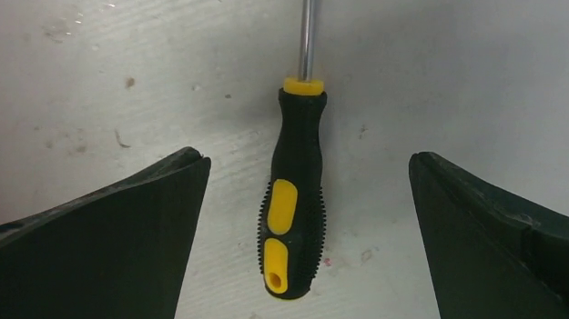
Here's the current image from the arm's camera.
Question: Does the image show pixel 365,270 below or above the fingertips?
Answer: below

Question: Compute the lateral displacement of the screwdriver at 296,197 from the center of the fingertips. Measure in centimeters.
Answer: 0.5 cm left

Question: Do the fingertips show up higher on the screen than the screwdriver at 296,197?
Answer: yes

